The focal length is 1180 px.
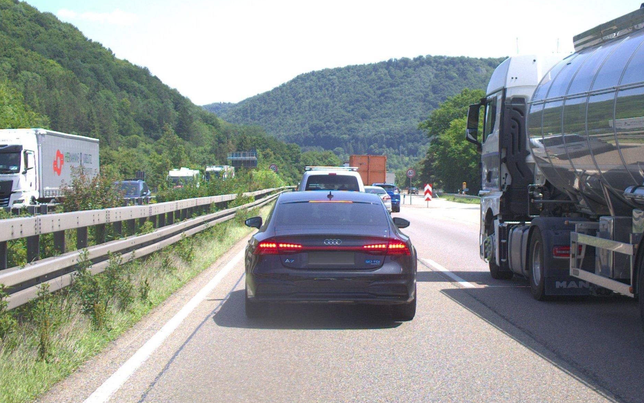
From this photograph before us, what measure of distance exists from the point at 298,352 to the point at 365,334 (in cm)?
153

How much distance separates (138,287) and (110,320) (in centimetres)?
178

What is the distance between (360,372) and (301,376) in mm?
478

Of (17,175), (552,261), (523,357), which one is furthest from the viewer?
(17,175)

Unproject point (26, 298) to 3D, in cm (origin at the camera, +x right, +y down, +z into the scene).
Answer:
(-247, 80, 986)

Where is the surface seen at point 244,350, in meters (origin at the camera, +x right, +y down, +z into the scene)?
(-0.71, 1.35, 10.84)

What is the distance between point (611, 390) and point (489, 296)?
7.32 m

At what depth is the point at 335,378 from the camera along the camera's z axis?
9223 millimetres

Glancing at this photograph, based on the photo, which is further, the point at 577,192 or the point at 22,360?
the point at 577,192

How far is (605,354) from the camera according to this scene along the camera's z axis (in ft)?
35.4

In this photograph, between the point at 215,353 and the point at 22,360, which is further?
the point at 215,353

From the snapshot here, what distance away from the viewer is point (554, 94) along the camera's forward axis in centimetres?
1548

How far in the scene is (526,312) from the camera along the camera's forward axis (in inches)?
559

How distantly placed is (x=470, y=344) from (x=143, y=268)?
18.8ft

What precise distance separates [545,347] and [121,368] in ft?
13.3

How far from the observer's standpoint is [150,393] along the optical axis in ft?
28.3

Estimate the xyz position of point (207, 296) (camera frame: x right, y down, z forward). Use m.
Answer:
(-1.53, 1.27, 15.87)

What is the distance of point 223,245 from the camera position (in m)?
24.0

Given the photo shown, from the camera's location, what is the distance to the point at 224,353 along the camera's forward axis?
10487 mm

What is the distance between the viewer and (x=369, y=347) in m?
11.1

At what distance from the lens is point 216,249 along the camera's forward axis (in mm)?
23058

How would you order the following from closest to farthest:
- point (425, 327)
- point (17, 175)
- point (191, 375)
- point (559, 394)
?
point (559, 394)
point (191, 375)
point (425, 327)
point (17, 175)
